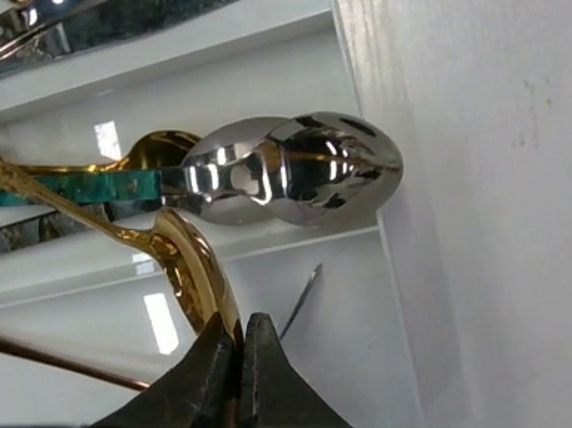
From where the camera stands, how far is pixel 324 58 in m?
0.240

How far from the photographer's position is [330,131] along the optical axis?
7.89 inches

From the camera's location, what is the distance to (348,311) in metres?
0.256

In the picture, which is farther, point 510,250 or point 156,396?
point 510,250

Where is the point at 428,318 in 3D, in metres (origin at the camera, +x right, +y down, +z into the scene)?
(0.062, 0.046, 0.253)

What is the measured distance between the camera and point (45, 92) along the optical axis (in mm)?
260

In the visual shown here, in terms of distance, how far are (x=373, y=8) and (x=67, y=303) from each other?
191 mm

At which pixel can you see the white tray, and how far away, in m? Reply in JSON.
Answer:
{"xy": [300, 73], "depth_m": 0.242}

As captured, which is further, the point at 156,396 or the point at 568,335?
the point at 568,335

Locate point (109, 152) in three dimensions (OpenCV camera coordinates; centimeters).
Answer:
(-7.9, -2.7, 25.9)

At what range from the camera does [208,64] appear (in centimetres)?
24.7

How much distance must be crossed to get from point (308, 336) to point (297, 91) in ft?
0.350

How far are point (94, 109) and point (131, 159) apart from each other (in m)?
0.029

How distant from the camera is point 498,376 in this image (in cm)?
25.4

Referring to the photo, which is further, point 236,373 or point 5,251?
point 5,251

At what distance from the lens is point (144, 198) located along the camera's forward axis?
24.2 centimetres

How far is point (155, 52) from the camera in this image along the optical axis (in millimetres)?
250

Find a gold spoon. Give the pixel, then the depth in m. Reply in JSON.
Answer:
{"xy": [182, 262], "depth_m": 0.155}

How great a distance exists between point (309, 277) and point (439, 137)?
0.261ft
